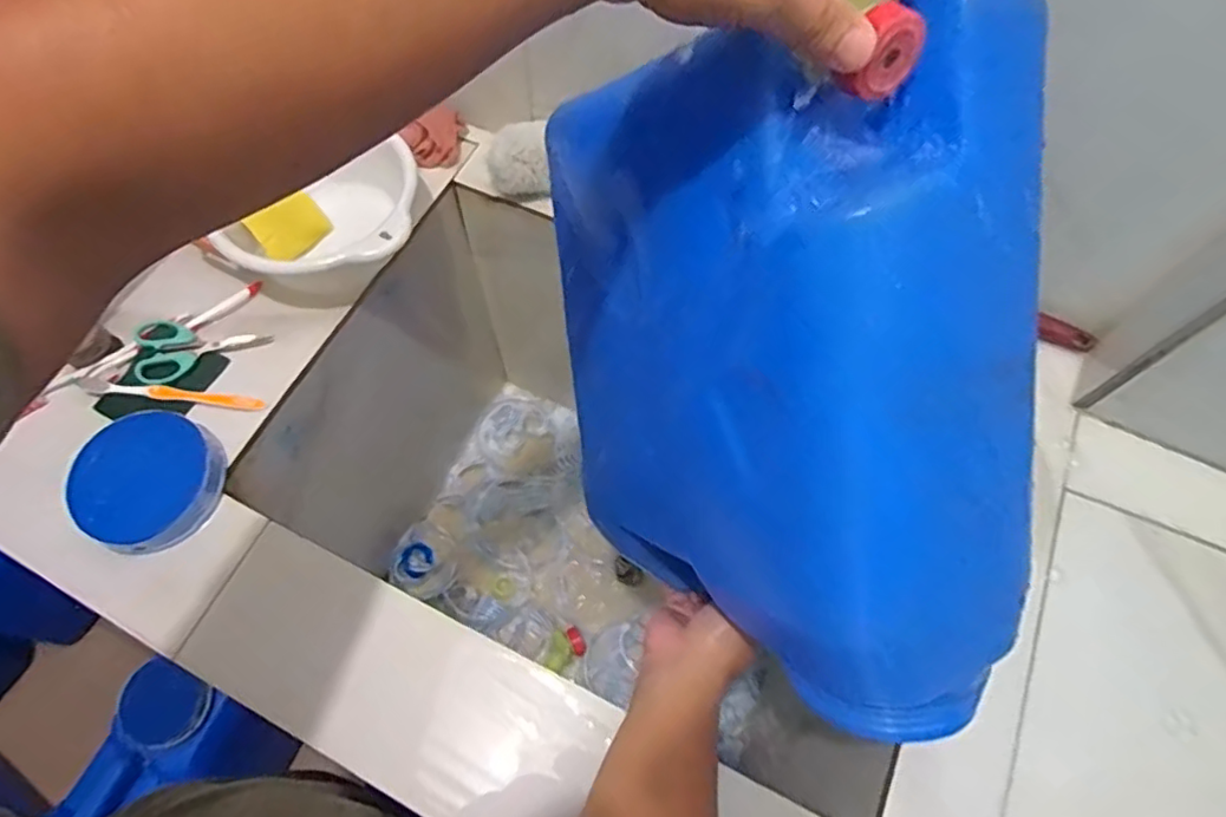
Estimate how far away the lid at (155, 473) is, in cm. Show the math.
Opposite edges: (65, 481), (224, 481)
Physical span parallel to the image plane ≈ 13.6 cm
Span in pixels = 224 − 65 = 159 px
Focal length ≈ 680 px
Distance from the camera = focal length × physical span / span in pixels = 680 × 13.6 / 159 = 58.2 cm
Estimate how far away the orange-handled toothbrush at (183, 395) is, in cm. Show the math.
Opposite edges: (77, 384), (266, 406)
Physical span parallel to the image plane ≈ 17.8 cm
Span in pixels = √((266 − 77)² + (406 − 384)²) = 190 px
Distance from the camera = focal length × physical span / span in pixels = 680 × 17.8 / 190 = 63.7 cm
